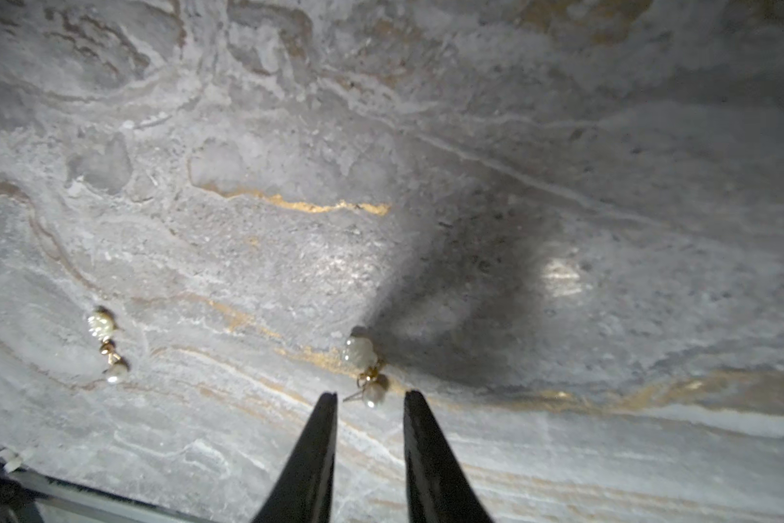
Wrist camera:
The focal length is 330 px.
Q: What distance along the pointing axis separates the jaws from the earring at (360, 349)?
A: Close to 0.8 in.
